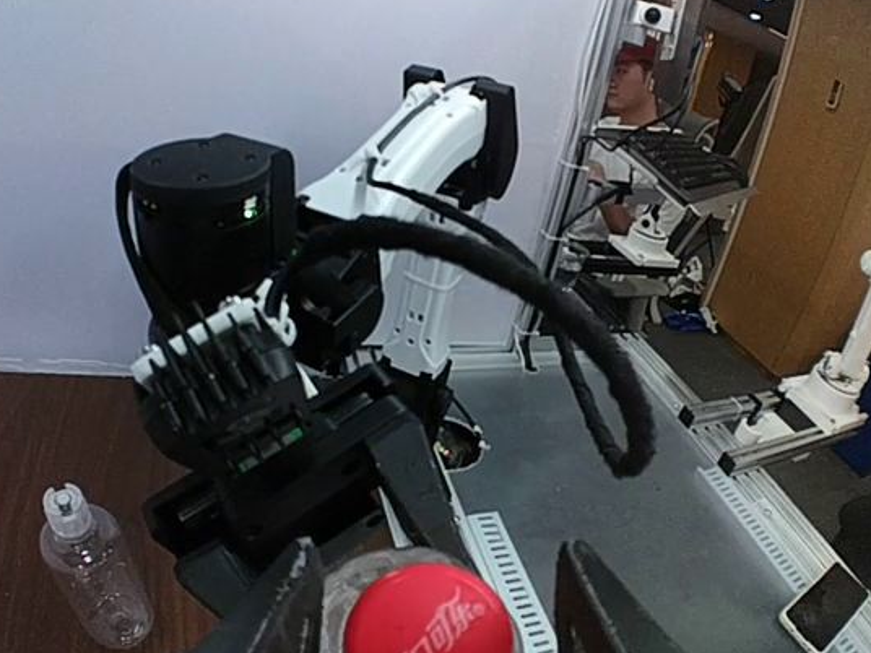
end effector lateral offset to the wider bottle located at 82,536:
25.1 centimeters to the left
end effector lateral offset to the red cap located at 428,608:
0.2 centimeters to the left
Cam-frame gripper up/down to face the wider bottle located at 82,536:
down
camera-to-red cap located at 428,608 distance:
7.8 centimeters
